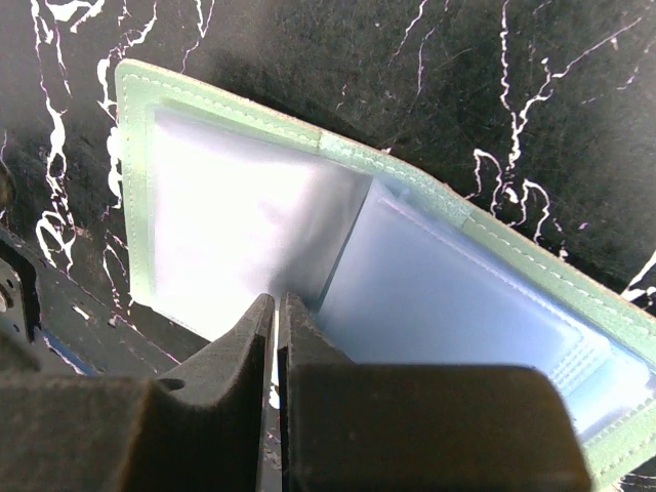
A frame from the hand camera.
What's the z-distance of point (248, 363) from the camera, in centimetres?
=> Point (248, 363) sits about 8.9 centimetres away.
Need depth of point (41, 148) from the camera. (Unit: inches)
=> Depth: 7.2 inches.
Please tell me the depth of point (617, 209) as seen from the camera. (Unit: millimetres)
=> Estimated at 99 millimetres.
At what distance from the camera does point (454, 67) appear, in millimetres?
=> Its depth is about 101 millimetres.
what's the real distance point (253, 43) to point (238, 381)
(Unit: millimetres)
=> Somewhere around 90 millimetres.
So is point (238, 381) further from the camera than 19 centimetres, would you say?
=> no
